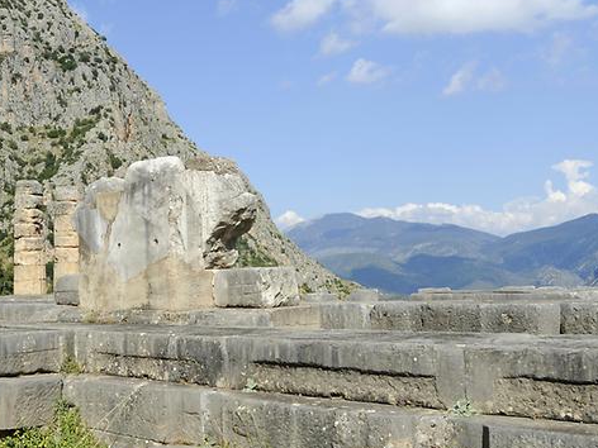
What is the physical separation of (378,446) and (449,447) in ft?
1.17

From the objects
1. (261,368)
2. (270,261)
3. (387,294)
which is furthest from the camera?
(270,261)

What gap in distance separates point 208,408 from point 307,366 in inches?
29.0

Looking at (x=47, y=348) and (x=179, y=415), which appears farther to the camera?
(x=47, y=348)

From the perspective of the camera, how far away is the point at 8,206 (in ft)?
233

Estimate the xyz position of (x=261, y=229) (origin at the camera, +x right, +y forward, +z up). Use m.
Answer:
(-3.35, 71.43, -0.49)

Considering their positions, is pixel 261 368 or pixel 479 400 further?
pixel 261 368

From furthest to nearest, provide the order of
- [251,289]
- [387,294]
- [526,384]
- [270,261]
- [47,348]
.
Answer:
[270,261] → [387,294] → [251,289] → [47,348] → [526,384]

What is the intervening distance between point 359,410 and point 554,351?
1039 millimetres

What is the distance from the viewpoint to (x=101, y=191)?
7851 mm

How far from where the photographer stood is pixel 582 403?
4043 mm

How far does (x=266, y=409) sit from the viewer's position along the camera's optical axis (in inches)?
191

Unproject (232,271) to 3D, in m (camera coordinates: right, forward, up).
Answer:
(-0.63, 7.57, -0.44)

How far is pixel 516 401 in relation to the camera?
423cm

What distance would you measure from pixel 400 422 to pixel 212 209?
3.74 meters

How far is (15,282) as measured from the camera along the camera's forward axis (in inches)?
868

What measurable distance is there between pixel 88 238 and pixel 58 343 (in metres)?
1.77

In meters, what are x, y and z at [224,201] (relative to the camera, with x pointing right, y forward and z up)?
(-0.71, 7.65, 0.21)

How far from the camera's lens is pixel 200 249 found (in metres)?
7.62

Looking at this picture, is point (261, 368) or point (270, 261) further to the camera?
point (270, 261)

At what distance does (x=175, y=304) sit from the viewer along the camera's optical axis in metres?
7.66

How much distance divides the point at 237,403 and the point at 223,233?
2.91m

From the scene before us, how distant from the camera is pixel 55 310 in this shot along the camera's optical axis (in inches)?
376
